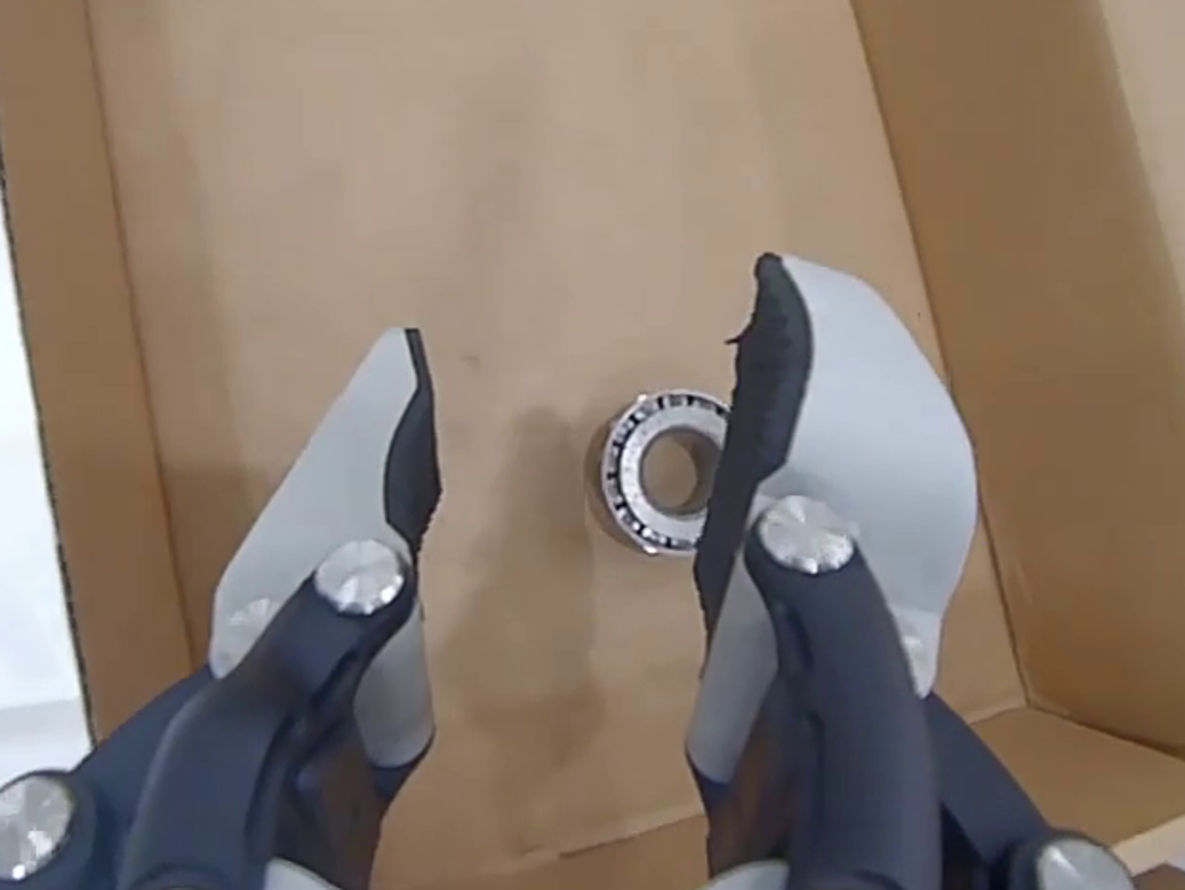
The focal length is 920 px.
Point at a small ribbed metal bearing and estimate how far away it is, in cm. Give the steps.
Pixel: (656, 467)
Edges: (637, 545), (673, 389)
Apparent span = sqrt((673 - 637)^2 + (545 - 389)^2) = 160 px
Real span: about 3.7 cm
Distance = focal length * real span / apparent span = 920 * 3.7 / 160 = 21.3 cm
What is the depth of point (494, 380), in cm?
21.9
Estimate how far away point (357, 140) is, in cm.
22.2
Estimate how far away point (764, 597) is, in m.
0.08
